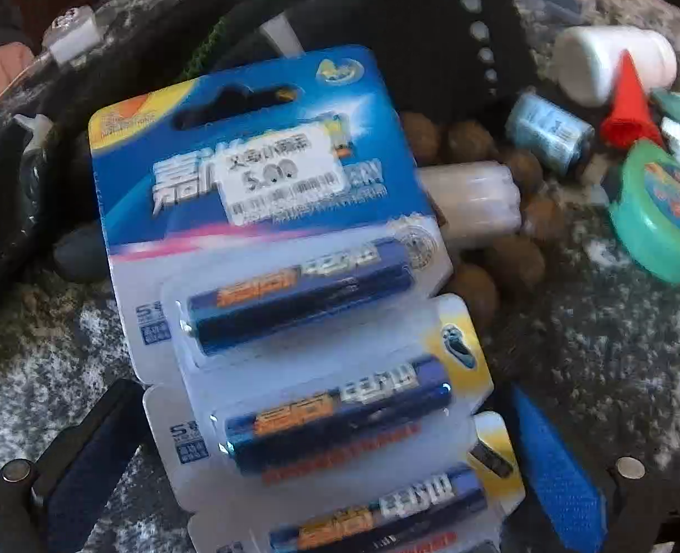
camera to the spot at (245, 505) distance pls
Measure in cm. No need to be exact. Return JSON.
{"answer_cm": 7}
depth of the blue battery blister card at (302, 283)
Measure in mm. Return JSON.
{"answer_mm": 79}
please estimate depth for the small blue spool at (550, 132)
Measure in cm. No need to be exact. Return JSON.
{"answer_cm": 13}
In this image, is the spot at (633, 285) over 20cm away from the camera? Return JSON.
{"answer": false}
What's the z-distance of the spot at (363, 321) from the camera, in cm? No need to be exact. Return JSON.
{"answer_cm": 8}
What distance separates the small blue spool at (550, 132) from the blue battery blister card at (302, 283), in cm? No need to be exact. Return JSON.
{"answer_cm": 12}
